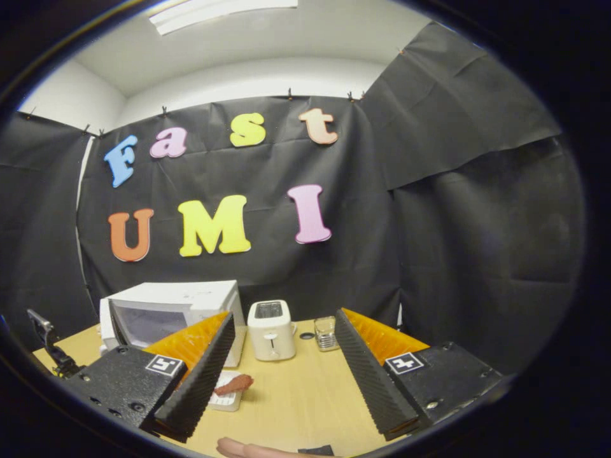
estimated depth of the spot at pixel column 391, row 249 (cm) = 91.9
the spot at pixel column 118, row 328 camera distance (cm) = 33.3
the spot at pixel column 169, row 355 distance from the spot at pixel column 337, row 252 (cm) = 88.1
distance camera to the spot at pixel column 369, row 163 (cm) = 96.7
